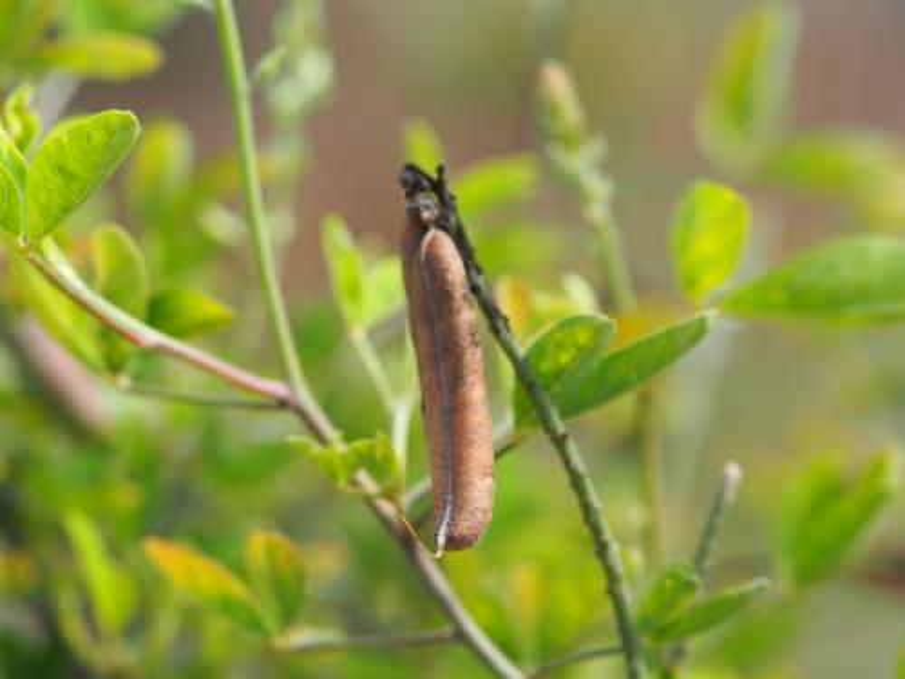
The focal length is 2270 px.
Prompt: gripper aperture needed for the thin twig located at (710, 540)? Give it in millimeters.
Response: ~2 mm

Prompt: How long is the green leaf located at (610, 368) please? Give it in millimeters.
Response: ~24 mm

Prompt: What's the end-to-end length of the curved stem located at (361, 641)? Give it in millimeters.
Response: ~23 mm

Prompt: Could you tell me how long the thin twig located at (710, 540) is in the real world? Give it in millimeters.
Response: ~25 mm

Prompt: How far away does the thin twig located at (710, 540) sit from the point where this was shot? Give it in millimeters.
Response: ~263 mm

